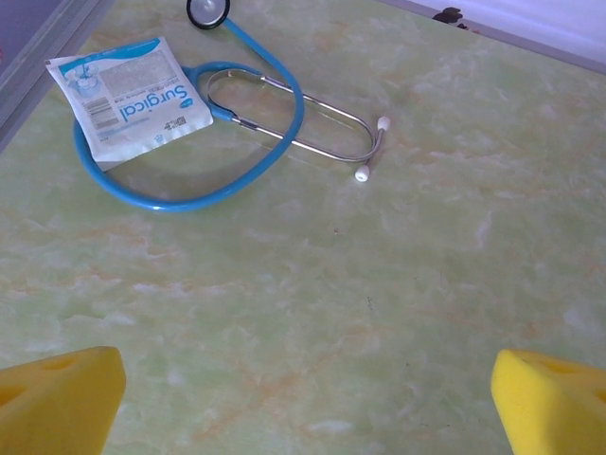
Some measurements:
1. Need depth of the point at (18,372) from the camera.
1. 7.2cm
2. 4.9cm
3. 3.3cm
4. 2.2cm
1
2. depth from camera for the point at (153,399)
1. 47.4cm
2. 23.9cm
2
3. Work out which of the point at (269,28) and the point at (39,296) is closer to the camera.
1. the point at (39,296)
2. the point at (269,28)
1
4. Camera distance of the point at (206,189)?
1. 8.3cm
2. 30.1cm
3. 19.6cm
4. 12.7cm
2
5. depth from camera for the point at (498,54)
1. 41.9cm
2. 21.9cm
1
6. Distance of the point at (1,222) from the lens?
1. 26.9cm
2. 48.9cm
1
